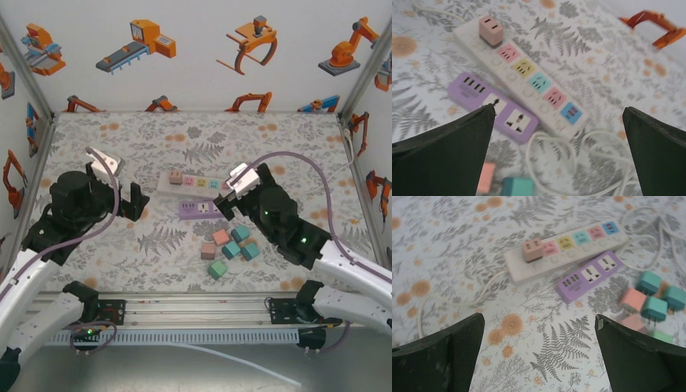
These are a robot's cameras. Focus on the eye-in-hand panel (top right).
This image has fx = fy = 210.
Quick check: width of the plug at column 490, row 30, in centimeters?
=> Maybe 5.4 centimeters.
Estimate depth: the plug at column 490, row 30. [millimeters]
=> Close to 359 millimeters.
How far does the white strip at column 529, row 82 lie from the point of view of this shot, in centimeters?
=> Around 38.9 centimeters.
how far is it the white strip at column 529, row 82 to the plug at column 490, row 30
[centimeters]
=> approx 11.5 centimeters
